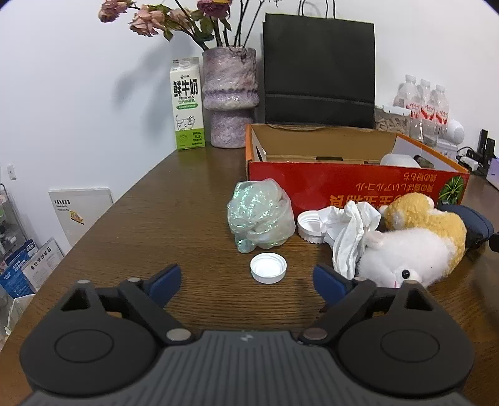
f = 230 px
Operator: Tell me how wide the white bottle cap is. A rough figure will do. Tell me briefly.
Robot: Somewhere near 30 mm.
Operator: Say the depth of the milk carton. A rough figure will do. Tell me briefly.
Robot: The depth is 514 mm.
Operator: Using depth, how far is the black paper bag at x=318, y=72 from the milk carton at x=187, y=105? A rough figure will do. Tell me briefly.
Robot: Close to 318 mm.
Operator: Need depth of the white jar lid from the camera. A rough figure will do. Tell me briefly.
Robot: Approximately 228 mm.
